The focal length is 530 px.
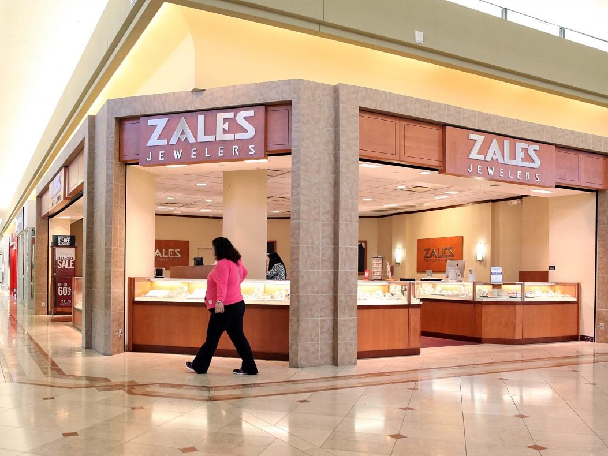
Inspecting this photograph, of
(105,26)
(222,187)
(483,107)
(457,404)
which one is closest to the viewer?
(457,404)

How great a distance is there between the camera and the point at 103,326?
760 cm

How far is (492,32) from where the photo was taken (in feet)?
27.5

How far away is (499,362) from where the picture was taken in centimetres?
751

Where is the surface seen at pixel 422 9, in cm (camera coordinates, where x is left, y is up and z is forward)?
(-168, 311, 766)

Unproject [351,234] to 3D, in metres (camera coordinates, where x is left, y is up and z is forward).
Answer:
(-0.61, -0.08, 6.95)

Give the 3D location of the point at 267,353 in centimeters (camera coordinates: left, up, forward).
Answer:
(49, -168, 715)

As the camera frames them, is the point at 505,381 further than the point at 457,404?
Yes

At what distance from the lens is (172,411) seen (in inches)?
181

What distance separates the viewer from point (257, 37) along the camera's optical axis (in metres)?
7.34

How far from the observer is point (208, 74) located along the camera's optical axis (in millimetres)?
7203

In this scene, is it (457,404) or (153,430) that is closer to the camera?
(153,430)

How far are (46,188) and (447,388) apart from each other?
42.0ft

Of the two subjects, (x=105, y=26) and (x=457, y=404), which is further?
(x=105, y=26)

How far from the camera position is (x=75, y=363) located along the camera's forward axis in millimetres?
6863

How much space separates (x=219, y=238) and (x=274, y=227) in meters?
13.0

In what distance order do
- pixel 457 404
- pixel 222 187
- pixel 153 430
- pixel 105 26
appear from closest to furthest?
pixel 153 430 < pixel 457 404 < pixel 105 26 < pixel 222 187

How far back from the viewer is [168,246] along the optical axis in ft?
60.9

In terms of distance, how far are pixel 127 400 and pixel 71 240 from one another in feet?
31.6

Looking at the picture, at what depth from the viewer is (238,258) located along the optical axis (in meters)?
6.40

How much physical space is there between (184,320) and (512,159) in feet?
18.9

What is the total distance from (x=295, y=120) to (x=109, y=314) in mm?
3794

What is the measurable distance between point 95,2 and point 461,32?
17.9 feet
